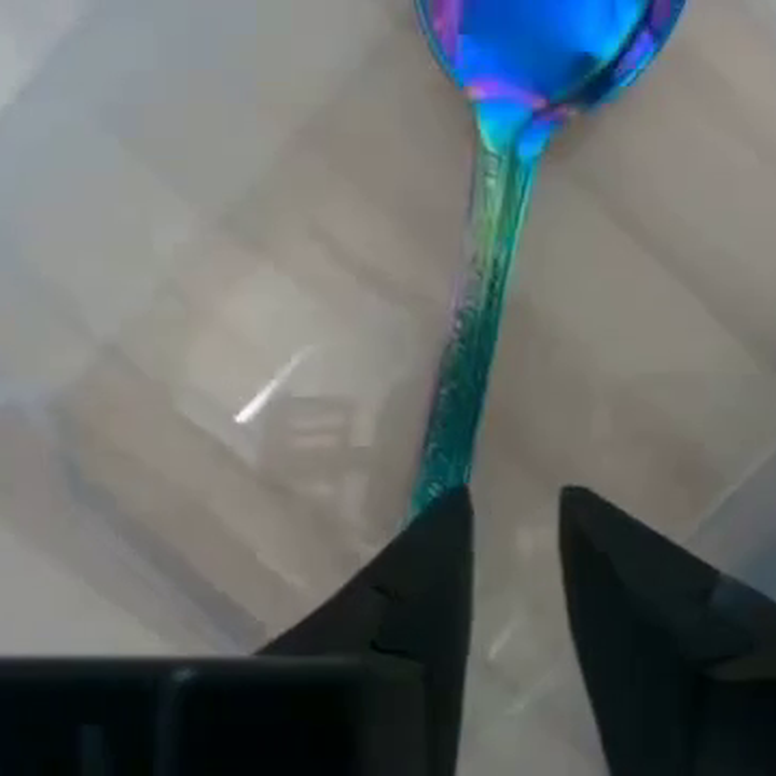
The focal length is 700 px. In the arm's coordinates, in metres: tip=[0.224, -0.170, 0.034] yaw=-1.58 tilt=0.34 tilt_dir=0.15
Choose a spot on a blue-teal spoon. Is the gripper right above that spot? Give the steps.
Blue-teal spoon: at (516, 195)
Going straight down, the gripper lands at: (519, 476)
Offset right in the picture ≈ -0.001 m
Offset up in the picture ≈ 0.054 m
Picture right, in the arm's axes = (cos(yaw), sin(yaw)) = (cos(-1.58), sin(-1.58)) = (-0.009, -1.000)
Picture up, in the arm's axes = (-sin(yaw), cos(yaw)) = (1.000, -0.009)
Move = offset right * picture right + offset up * picture up = -0.001 * (-0.009, -1.000) + 0.054 * (1.000, -0.009) = (0.054, 0.001) m
Goal = tip + move = (0.224, -0.170) + (0.054, 0.001) = (0.278, -0.169) m
Length of the move = sqrt(0.054^2 + 0.001^2) = 0.054 m
Lined up (within 0.02 m)? 0.054 >= 0.02, so no
